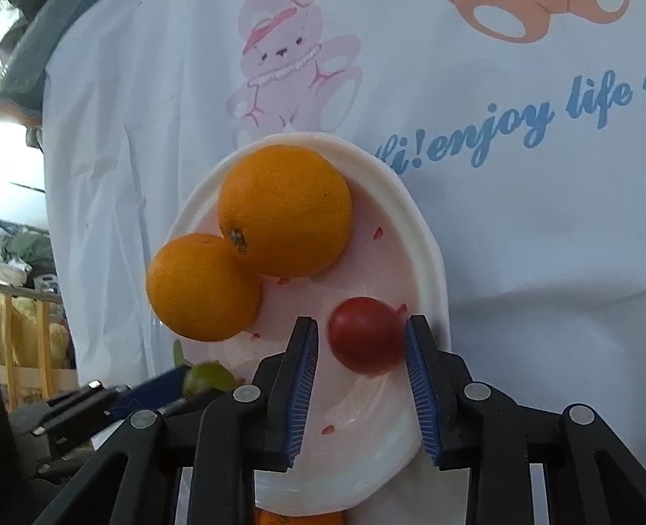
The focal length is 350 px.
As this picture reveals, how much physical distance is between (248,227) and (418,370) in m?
0.088

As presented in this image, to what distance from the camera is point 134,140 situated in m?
0.297

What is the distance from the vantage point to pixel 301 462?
0.163m

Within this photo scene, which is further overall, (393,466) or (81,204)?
(81,204)

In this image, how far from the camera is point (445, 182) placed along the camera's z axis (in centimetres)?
13.8

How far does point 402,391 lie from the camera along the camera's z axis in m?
0.137

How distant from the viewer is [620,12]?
84mm

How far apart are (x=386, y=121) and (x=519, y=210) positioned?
78 mm

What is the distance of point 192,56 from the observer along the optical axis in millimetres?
262

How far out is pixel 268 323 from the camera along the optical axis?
19.5 centimetres

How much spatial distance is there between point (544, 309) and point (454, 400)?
6.2cm

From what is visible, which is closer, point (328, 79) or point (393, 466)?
point (393, 466)

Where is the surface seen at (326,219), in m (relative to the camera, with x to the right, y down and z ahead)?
(0.001, -0.017, 0.143)

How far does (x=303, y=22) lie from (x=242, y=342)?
214 millimetres

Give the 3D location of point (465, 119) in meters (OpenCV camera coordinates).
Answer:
(0.061, -0.061, 0.133)

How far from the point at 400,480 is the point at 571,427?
0.101m

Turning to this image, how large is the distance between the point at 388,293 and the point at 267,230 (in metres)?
0.058

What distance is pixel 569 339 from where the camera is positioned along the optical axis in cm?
10.2

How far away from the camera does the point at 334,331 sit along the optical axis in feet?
0.459

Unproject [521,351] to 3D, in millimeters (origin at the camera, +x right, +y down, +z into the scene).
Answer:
(73, 35, 113)

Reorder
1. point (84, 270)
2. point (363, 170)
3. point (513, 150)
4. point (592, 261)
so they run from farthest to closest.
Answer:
point (84, 270) → point (363, 170) → point (513, 150) → point (592, 261)

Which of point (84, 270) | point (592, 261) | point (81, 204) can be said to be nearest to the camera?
point (592, 261)
